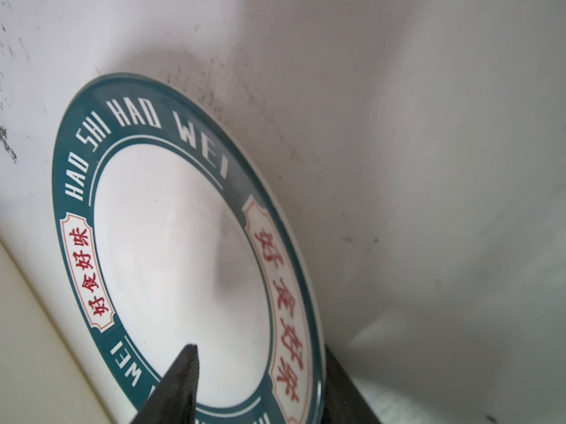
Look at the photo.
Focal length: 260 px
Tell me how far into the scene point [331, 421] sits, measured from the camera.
0.075 meters

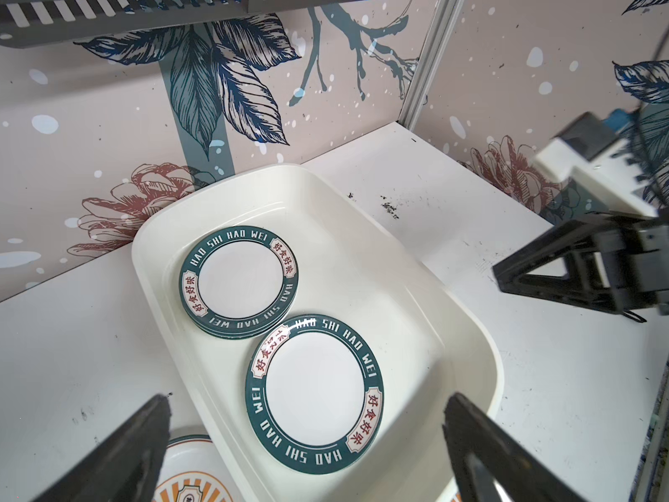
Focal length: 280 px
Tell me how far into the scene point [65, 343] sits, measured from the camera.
0.353 meters

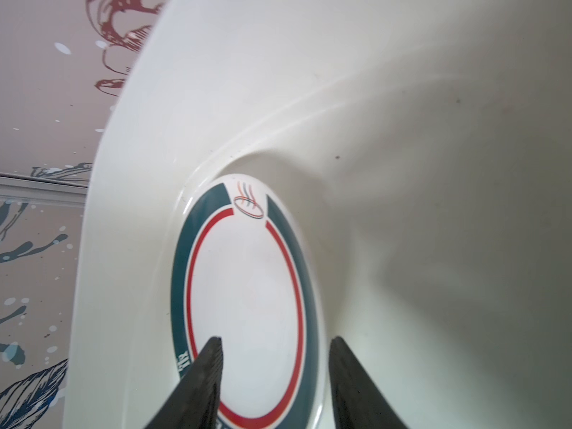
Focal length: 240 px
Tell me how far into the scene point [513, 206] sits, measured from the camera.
0.087 meters

